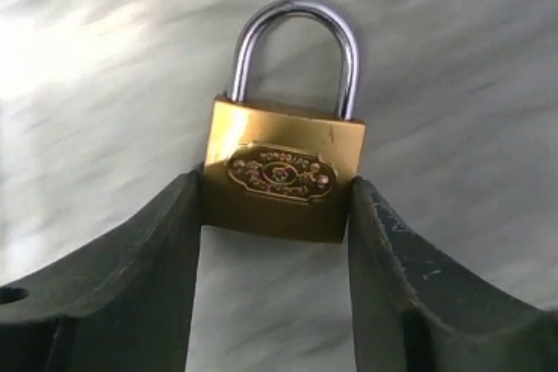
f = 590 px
- Does the brass padlock measure less than 2.2 cm from side to side?
A: Yes B: No
- B: No
- length the brass padlock please
A: 12.3 cm B: 5.7 cm C: 26.3 cm D: 2.7 cm
- B: 5.7 cm
